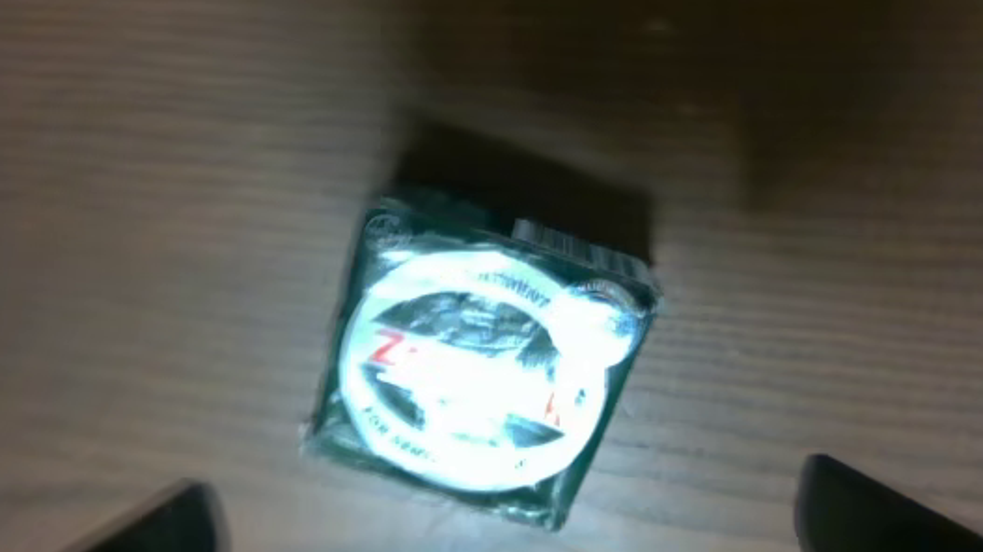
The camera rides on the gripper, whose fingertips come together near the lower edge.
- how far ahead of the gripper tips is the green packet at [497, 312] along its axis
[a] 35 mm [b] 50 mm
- a
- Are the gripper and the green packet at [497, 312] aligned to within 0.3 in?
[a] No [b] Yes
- a
